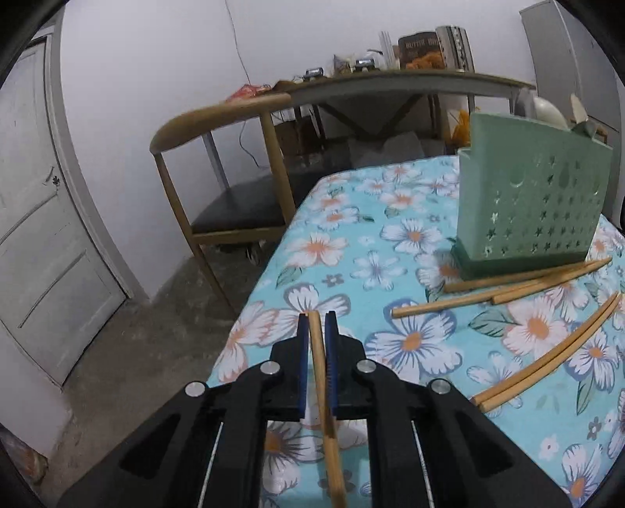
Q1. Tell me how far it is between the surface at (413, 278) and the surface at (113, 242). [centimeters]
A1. It's about 133.1 centimeters.

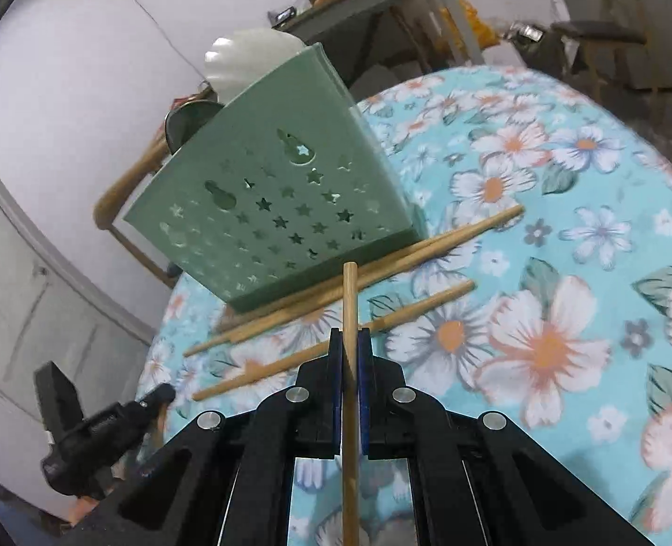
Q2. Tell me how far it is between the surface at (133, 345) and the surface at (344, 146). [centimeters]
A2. It's about 183.4 centimeters.

